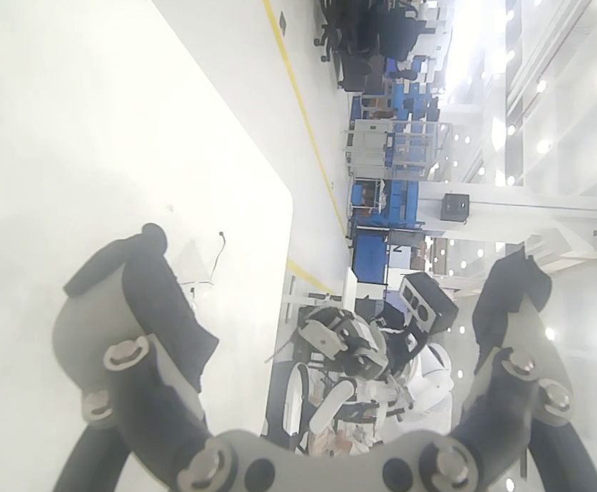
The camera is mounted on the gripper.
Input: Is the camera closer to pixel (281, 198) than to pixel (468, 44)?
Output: Yes.
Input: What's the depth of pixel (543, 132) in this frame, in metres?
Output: Around 5.04 meters.
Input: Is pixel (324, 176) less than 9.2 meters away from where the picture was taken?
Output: Yes.
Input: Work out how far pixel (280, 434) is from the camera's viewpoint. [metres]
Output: Around 2.49 meters.
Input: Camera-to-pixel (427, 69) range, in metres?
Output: Around 4.43 meters.
